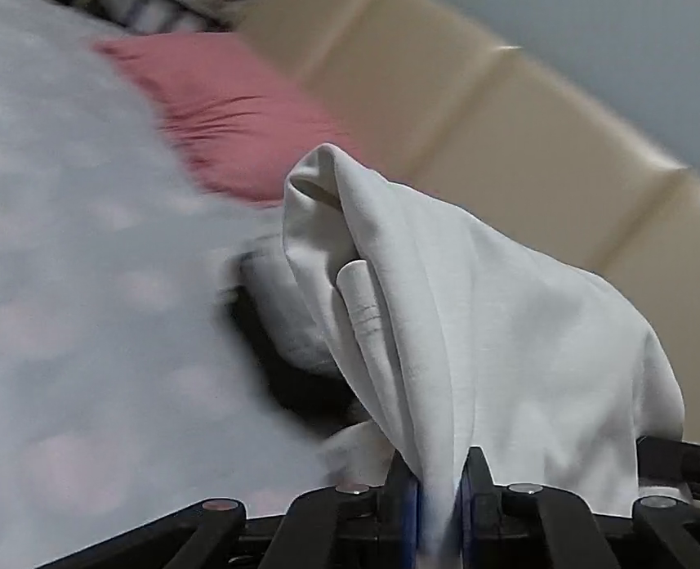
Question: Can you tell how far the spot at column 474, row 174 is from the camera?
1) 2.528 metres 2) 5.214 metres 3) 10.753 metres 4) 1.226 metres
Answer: 4

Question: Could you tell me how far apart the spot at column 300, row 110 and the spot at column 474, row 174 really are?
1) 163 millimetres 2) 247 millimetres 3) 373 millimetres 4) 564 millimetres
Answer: 3

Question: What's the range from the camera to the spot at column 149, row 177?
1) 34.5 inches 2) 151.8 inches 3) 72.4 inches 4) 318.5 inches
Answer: 1

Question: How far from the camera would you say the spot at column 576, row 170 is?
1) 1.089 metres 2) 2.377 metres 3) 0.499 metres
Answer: 1

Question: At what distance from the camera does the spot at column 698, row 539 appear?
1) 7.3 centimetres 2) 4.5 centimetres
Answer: 1

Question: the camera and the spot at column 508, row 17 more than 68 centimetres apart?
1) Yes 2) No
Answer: 1

